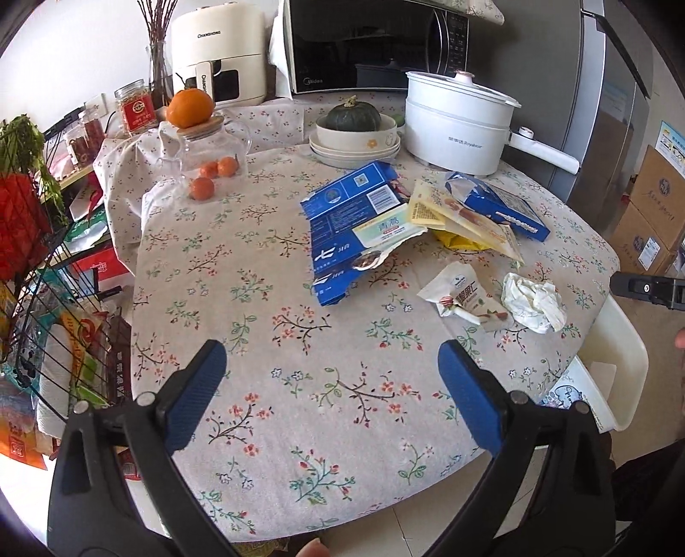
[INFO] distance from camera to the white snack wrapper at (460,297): 0.232 meters
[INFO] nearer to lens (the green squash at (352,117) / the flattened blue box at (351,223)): the flattened blue box
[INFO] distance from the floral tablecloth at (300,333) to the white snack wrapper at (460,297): 0.157 meters
